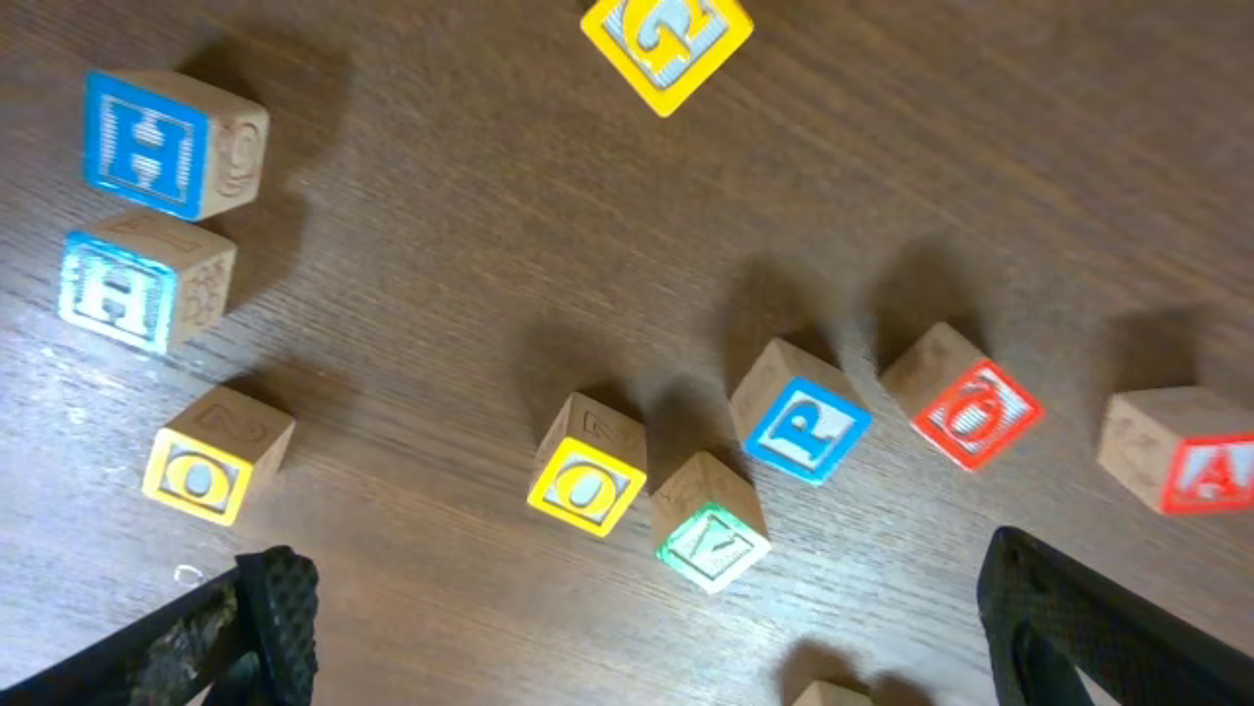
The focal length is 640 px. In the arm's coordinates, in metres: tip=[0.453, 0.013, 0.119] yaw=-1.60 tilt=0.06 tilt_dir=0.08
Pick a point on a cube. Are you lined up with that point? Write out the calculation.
Cube: at (177, 134)
Where the gripper would land: (628, 305)
Gap right in the image ≈ -0.117 m
Gap up in the image ≈ 0.056 m
Image right, in the arm's axes = (cos(yaw), sin(yaw)) = (cos(-1.60), sin(-1.60)) = (-0.029, -1.000)
Image up, in the arm's axes = (-sin(yaw), cos(yaw)) = (1.000, -0.029)
Move = gap right × image right + gap up × image up = -0.117 × (-0.029, -1.000) + 0.056 × (1.000, -0.029) = (0.059, 0.115) m
Target = tip + move = (0.453, 0.013) + (0.059, 0.115) = (0.512, 0.128) m
Length of the move = √(0.059² + 0.115²) = 0.129 m
Lined up (within 0.02 m)? 0.129 ≥ 0.02, so no
